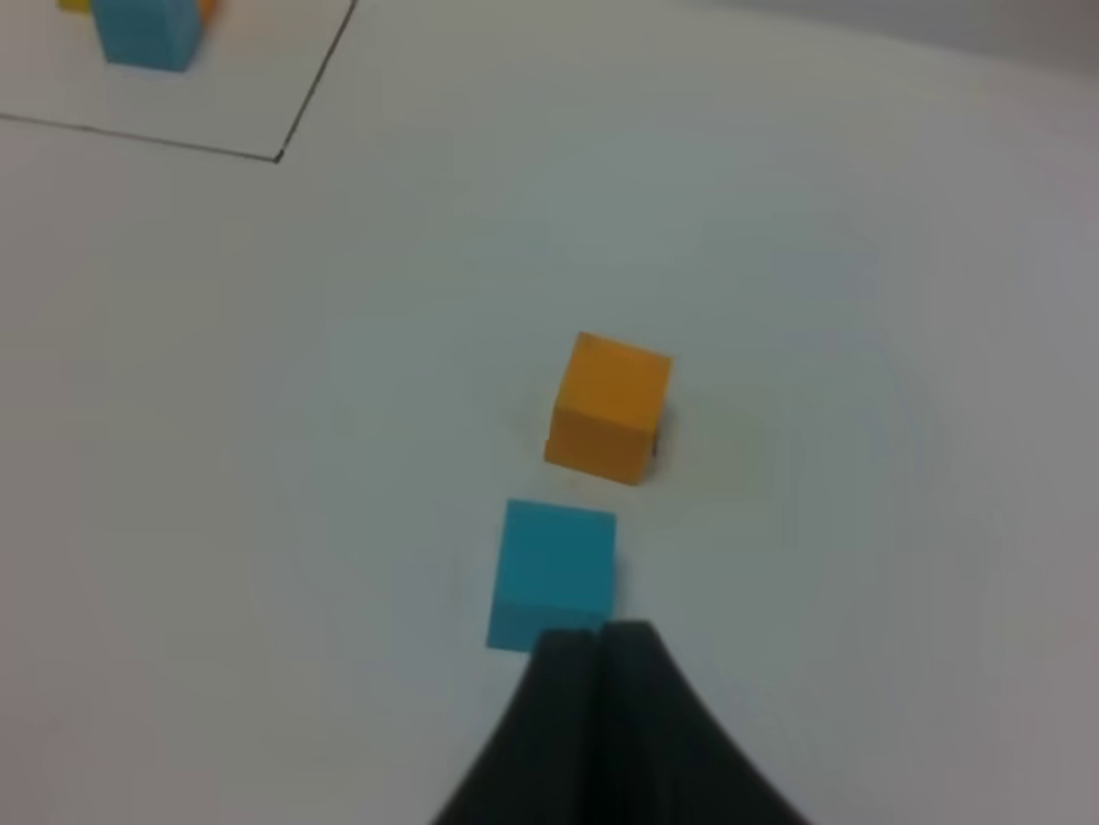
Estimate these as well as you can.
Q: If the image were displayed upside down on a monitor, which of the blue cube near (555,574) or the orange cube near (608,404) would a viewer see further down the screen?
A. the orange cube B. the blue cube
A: A. the orange cube
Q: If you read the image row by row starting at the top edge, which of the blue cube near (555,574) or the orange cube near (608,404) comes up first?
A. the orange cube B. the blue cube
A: A. the orange cube
